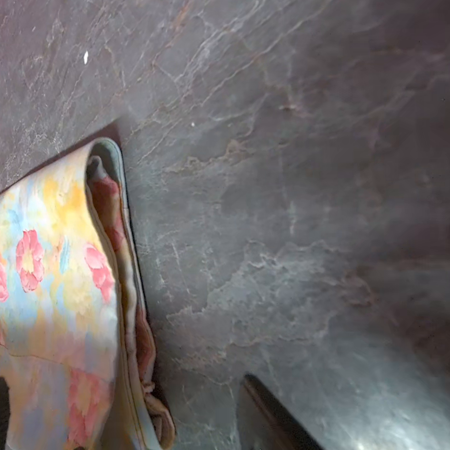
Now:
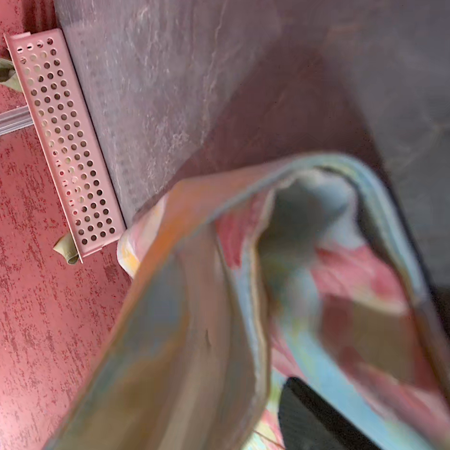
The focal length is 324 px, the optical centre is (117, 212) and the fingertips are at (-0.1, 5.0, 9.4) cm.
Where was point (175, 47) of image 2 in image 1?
[53, 83]
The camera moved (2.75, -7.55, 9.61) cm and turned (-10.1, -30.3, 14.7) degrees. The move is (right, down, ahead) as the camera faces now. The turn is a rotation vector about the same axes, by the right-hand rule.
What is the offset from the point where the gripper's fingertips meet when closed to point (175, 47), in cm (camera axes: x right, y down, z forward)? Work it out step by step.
In image 1: (53, 83)
Lens distortion: small, but non-square pixels can throw off triangulation
Depth ≈ 15.1 cm
Right of the camera ≈ 2.7 cm
Down from the camera ≈ -7.2 cm
Offset = (right, down, depth) − fingertips = (2.7, -7.2, 15.1) − (-0.1, 5.0, 9.4) = (2.8, -12.2, 5.7) cm
Is that point where the fingertips would close? no
